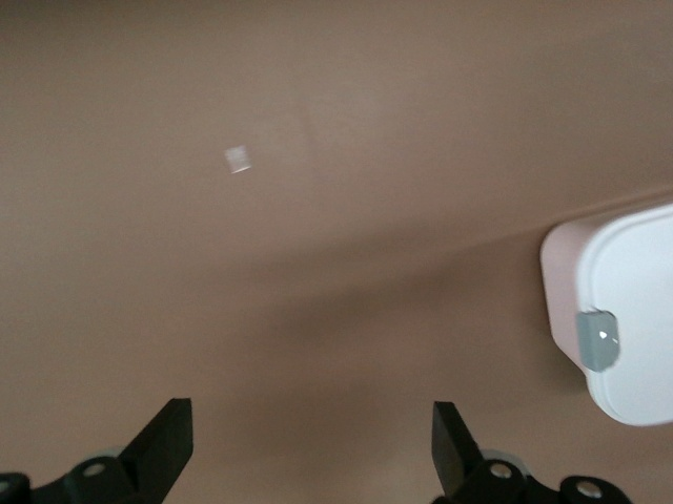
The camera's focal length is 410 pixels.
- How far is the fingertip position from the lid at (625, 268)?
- about 379mm
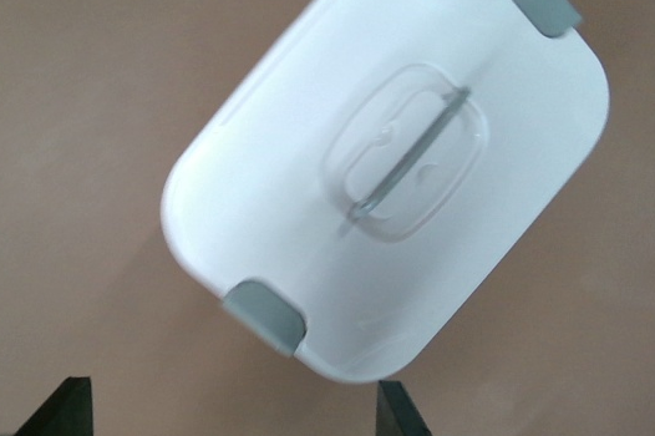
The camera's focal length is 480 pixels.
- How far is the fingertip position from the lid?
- about 249mm
